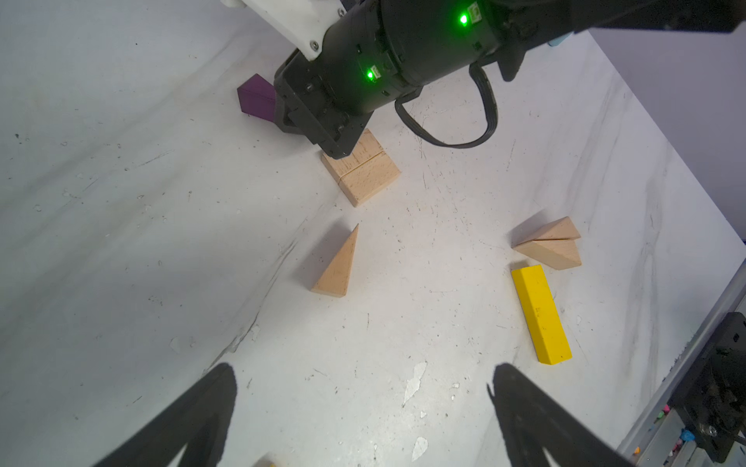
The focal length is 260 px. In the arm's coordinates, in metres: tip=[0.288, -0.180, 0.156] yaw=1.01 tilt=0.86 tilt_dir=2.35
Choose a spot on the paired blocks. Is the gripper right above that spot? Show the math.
Paired blocks: pixel (361, 169)
Spot straight below the gripper: (326, 355)
Offset right in the picture: about 0.023 m
Offset up in the picture: about 0.156 m
Picture right, in the arm's axes = (cos(yaw), sin(yaw)) = (cos(1.01), sin(1.01)) = (0.532, 0.847)
Picture up, in the arm's axes = (-sin(yaw), cos(yaw)) = (-0.847, 0.532)
Move = offset right * picture right + offset up * picture up = 0.023 * (0.532, 0.847) + 0.156 * (-0.847, 0.532) = (-0.120, 0.102) m
Target = tip + move = (0.288, -0.180) + (-0.120, 0.102) = (0.168, -0.078) m
Length of the move = sqrt((-0.120)^2 + 0.102^2) = 0.157 m
Lined up (within 0.02 m)? 0.157 >= 0.02, so no
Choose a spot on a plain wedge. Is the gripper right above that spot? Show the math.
Plain wedge: pixel (336, 267)
Spot straight below the gripper: (326, 355)
Offset right in the picture: about 0.001 m
Offset up in the picture: about 0.062 m
Picture right, in the arm's axes = (cos(yaw), sin(yaw)) = (cos(1.01), sin(1.01)) = (0.532, 0.847)
Picture up, in the arm's axes = (-sin(yaw), cos(yaw)) = (-0.847, 0.532)
Move = offset right * picture right + offset up * picture up = 0.001 * (0.532, 0.847) + 0.062 * (-0.847, 0.532) = (-0.052, 0.034) m
Target = tip + move = (0.288, -0.180) + (-0.052, 0.034) = (0.236, -0.146) m
Length of the move = sqrt((-0.052)^2 + 0.034^2) = 0.062 m
Lined up (within 0.02 m)? 0.062 >= 0.02, so no
